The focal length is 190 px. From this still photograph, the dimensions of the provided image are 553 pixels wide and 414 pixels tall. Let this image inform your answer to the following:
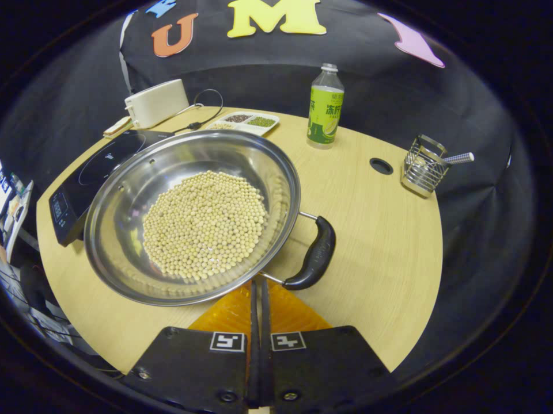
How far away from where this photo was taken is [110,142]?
33.5cm

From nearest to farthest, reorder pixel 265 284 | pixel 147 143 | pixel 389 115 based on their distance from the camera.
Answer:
pixel 265 284
pixel 147 143
pixel 389 115

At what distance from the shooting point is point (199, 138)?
0.24 meters

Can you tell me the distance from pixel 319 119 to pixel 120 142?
1.636ft

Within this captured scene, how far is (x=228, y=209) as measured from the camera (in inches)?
9.04

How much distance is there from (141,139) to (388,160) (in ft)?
1.92

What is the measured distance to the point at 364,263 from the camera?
0.672ft

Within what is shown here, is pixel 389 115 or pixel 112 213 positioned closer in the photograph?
pixel 112 213

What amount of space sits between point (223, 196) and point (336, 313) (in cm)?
21.7

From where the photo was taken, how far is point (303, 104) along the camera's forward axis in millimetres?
547

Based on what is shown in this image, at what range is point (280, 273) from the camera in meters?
0.20

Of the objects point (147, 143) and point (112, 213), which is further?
point (147, 143)

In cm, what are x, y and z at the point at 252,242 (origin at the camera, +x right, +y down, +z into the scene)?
(-2.6, 4.5, 20.0)

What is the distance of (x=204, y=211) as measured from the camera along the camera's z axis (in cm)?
22.6

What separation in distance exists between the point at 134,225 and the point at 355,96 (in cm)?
67.5

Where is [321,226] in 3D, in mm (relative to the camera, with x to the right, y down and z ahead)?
(39, 19, 156)

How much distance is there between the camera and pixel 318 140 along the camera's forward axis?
35.8cm

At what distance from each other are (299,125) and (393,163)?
265 millimetres

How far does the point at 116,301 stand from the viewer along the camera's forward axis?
0.14 meters

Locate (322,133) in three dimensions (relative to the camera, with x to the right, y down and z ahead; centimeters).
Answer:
(9.6, -17.0, 34.0)

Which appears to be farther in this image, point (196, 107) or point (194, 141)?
point (196, 107)

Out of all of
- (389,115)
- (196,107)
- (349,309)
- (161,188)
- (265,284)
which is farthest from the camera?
(196,107)

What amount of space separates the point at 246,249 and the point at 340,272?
0.11 meters
